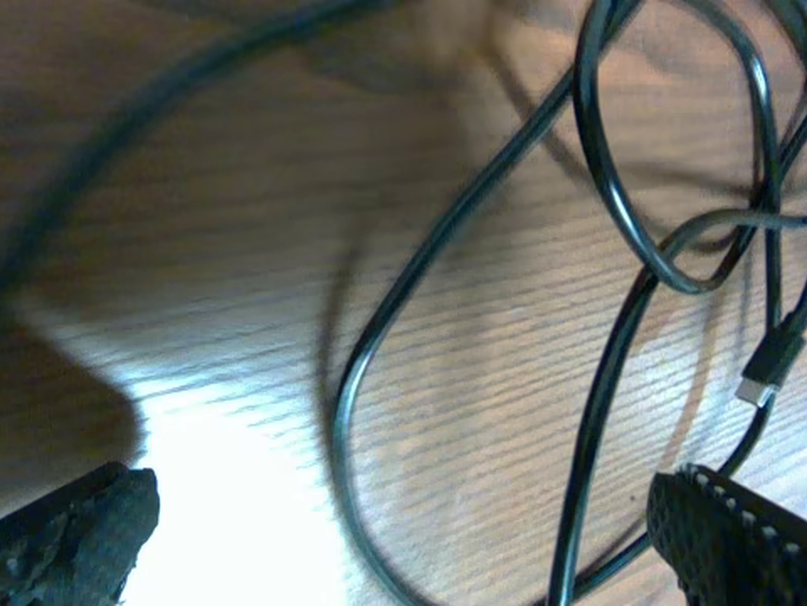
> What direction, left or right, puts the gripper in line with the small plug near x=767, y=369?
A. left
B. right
B.
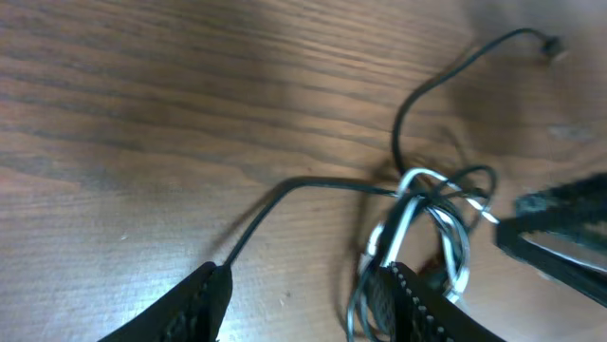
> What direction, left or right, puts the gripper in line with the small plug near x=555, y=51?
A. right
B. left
A.
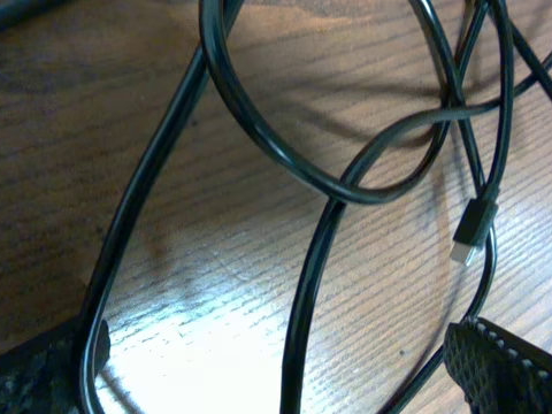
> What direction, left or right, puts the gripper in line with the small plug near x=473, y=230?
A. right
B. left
A.
